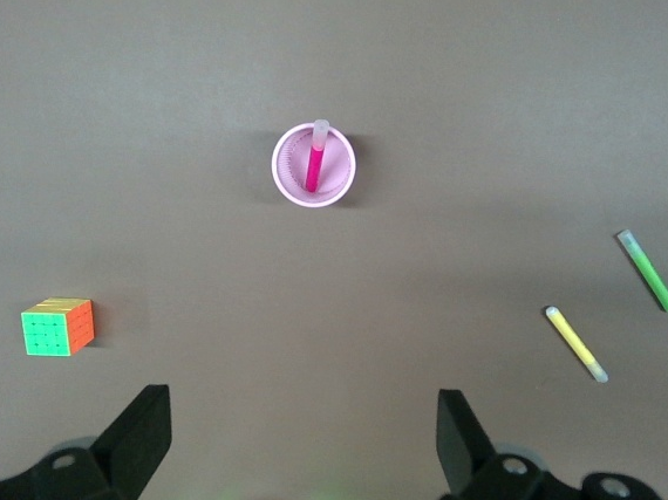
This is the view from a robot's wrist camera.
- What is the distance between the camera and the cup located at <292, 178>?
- 0.548 metres or so.
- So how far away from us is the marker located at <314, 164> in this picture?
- Roughly 0.517 metres.
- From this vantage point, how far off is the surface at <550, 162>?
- About 0.564 metres from the camera.
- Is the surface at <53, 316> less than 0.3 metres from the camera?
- no
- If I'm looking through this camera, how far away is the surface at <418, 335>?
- Maybe 0.624 metres.
